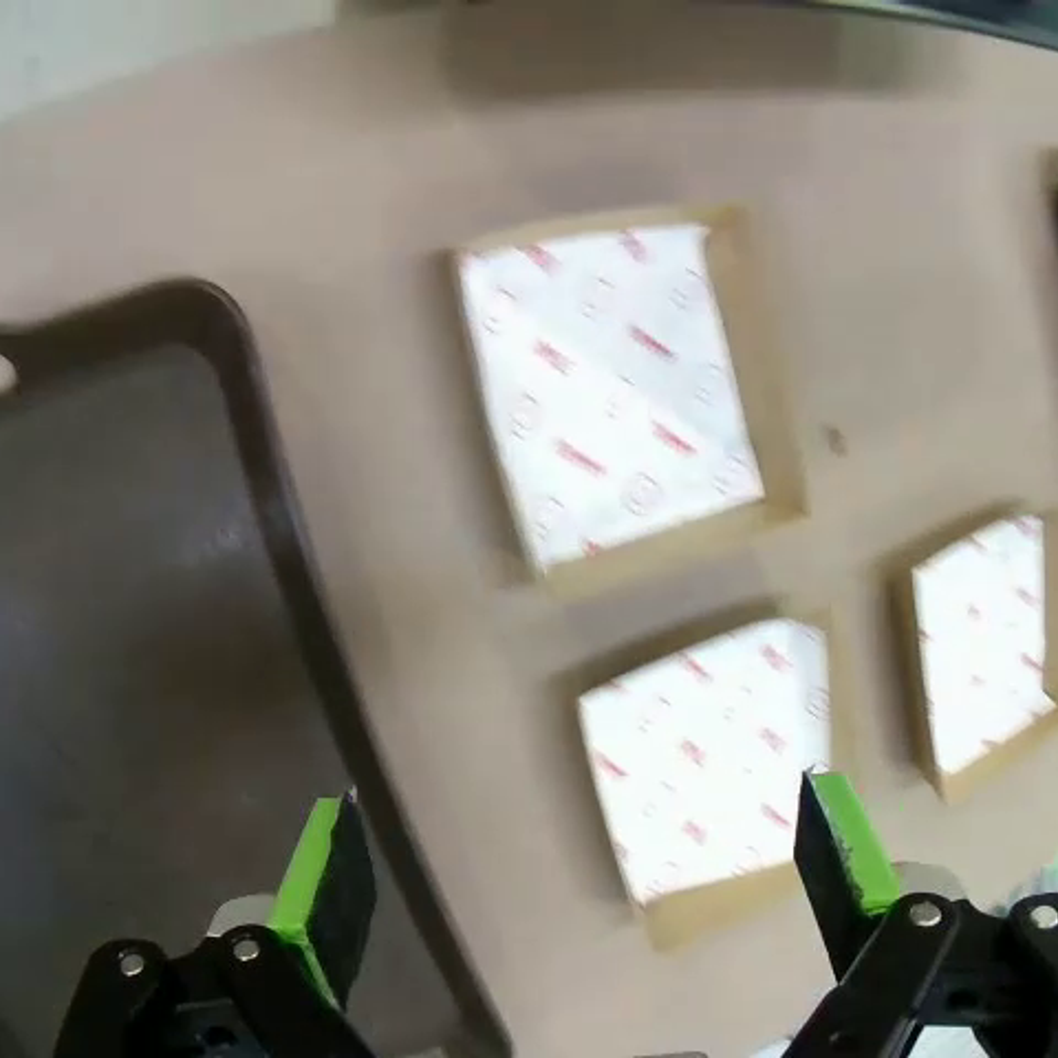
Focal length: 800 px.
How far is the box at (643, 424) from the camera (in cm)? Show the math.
Real size ≈ 16.1 cm
Endpoints: (589, 216), (680, 564)
Size in pixels = √((680 - 589)² + (564 - 216)²) = 360 px
Distance = focal length · real size / size in pixels = 800 · 16.1 / 360 = 35.8 cm
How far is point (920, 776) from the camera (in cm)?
44.3
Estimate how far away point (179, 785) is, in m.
0.29
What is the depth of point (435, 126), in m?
0.31
